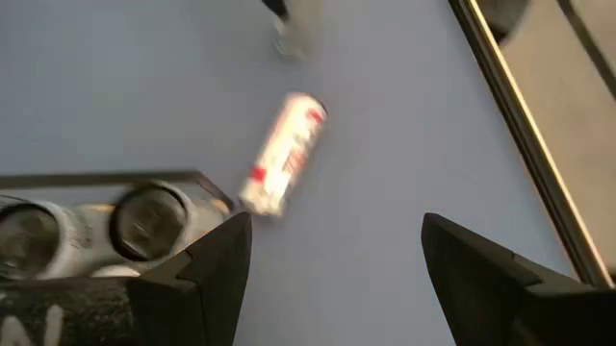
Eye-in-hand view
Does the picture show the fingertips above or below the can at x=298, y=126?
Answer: Below.
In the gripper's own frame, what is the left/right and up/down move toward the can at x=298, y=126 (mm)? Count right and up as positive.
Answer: [-27, -24]
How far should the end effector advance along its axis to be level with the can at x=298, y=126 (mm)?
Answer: 279
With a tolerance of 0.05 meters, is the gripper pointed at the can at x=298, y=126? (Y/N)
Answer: Y.
